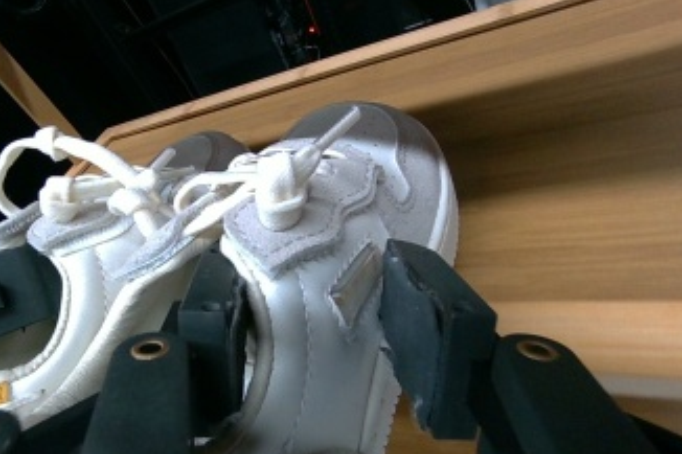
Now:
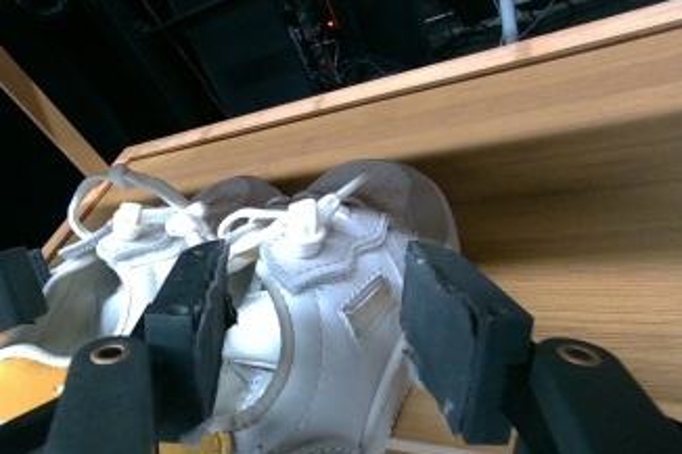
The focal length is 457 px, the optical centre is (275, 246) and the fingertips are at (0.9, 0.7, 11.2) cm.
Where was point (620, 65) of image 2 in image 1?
[602, 16]
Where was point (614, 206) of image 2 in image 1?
[602, 136]
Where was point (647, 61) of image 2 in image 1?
[629, 10]
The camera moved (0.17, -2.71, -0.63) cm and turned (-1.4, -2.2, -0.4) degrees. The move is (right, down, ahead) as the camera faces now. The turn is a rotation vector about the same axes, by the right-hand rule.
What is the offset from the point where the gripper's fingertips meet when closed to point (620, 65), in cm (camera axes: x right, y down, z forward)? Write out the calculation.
Match in image 1: (602, 16)
Lens distortion: small
With the camera's turn undone = (602, 16) rotated by (1.4, 2.2, 0.4) degrees = (636, -3)
Parallax in y = -3 - 65 = -68 px
Pixels from centre = -3 - 246 = -249 px
Depth = (focal length * move down - pixels from centre * move ahead) / parallax = (457 * (-2.71) - (-249) * (-0.63)) / (-68) = (-1238.47 - 156.87) / (-68) = -1395.34 / (-68) = 20.5 cm
Right of the camera: about 15.6 cm
Down from the camera: about -8.2 cm
Offset = (right, down, depth) - fingertips = (15.6, -8.2, 20.5) - (0.9, 0.7, 11.2) = (14.7, -8.9, 9.3) cm
Between the fingers? no
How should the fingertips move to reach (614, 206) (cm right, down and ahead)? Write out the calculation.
Match in image 1: (602, 136)
Lens distortion: small
With the camera's turn undone = (602, 136) rotated by (1.4, 2.2, 0.4) degrees = (632, 123)
Parallax in y = 123 - 206 = -83 px
Pixels from centre = 123 - 246 = -123 px
Depth = (focal length * move down - pixels from centre * move ahead) / parallax = (457 * (-2.71) - (-123) * (-0.63)) / (-83) = (-1238.47 - 77.49) / (-83) = -1315.96 / (-83) = 15.9 cm
Right of the camera = (x - centre x) * depth / focal length = (614 - 275) * 15.9 / 457 = 11.8 cm
Down from the camera = (y - centre y) * depth / focal length = (206 - 246) * 15.9 / 457 = -1.4 cm
Offset = (right, down, depth) - fingertips = (11.8, -1.4, 15.9) - (0.9, 0.7, 11.2) = (10.9, -2.1, 4.7) cm
Between the fingers? no
